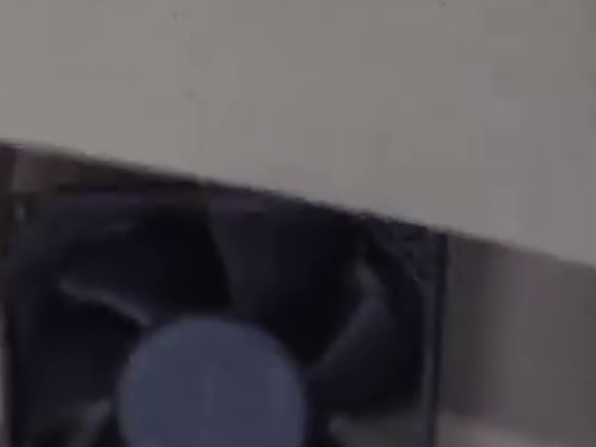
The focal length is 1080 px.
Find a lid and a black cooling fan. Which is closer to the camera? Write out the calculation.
Lid: pixel (327, 26), depth ≈ 13.6 cm
Black cooling fan: pixel (214, 405), depth ≈ 22.9 cm
Depths: 13.6 < 22.9
Closer: lid
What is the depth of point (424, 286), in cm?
21.4
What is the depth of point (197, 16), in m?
0.141
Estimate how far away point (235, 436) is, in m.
0.229
